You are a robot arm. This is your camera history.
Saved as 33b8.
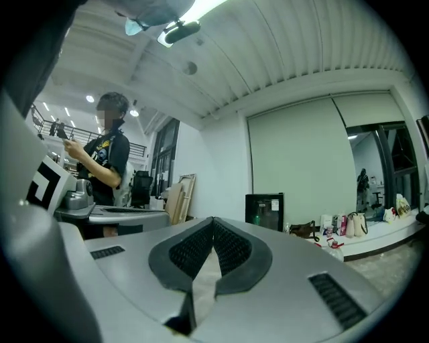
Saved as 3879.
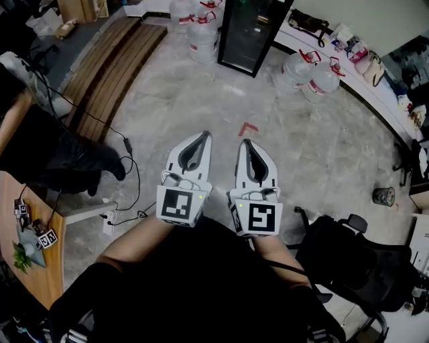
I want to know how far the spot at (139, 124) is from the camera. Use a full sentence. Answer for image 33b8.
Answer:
The camera is separated from the spot at (139, 124) by 5.55 meters.
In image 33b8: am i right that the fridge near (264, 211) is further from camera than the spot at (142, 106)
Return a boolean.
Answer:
false
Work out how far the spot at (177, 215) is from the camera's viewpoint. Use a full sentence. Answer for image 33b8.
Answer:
The spot at (177, 215) appears at a camera distance of 2.22 meters.
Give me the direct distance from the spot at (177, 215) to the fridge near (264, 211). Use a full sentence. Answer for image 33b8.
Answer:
The Euclidean distance from the spot at (177, 215) to the fridge near (264, 211) measures 2.02 meters.
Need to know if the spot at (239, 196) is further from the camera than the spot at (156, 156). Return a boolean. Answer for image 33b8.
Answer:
false
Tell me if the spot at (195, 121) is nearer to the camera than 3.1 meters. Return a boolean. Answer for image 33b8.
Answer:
true
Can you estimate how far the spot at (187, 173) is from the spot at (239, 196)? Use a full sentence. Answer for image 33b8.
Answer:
A straight line from the spot at (239, 196) to the spot at (187, 173) would be 1.64 meters long.
